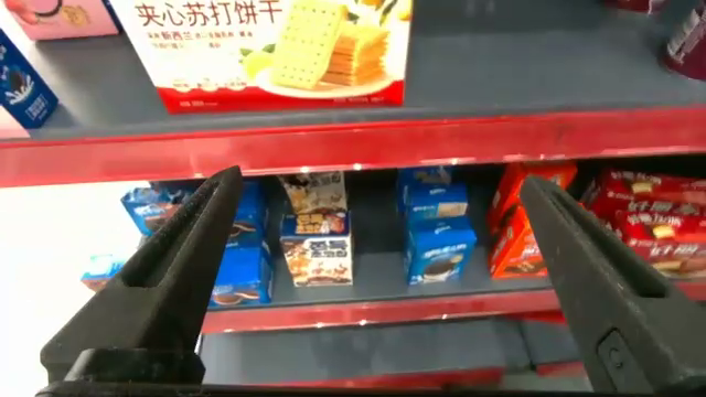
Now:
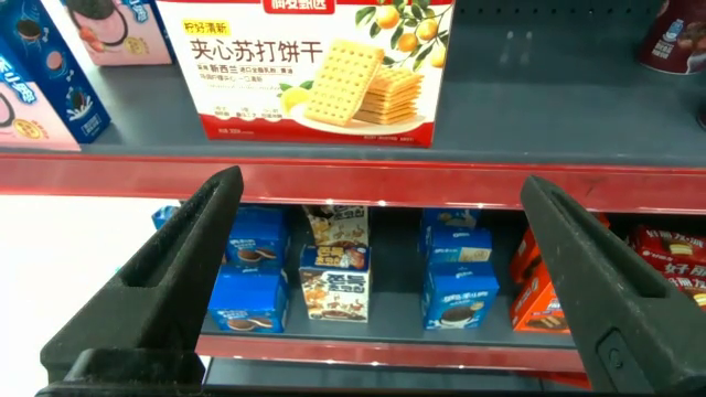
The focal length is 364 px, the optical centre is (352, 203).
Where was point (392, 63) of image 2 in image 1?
[356, 19]
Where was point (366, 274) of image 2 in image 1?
[347, 237]
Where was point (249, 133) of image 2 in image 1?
[213, 105]
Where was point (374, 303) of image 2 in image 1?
[357, 265]
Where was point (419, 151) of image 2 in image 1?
[392, 111]
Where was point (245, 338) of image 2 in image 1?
[233, 311]
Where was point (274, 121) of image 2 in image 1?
[238, 90]
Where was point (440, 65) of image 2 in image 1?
[407, 18]
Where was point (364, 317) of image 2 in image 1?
[349, 279]
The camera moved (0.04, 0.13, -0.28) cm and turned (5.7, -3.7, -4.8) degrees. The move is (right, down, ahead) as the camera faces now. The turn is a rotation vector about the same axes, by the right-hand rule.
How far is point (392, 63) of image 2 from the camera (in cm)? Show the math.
In image 1: (356, 19)
Lens distortion: small
Corrected for the turn = (356, 19) rotated by (-5.7, 3.7, 4.8) degrees = (392, 64)
Disparity in y = 64 - 63 = 1 px, too small to triangulate
Estimated depth ≈ 27.1 cm
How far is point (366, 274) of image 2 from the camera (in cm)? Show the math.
In image 1: (347, 237)
Lens distortion: small
Corrected for the turn = (347, 237) rotated by (-5.7, 3.7, 4.8) degrees = (366, 274)
Disparity in x = 366 - 366 = 0 px, too small to triangulate
Estimated depth ≈ 53.8 cm
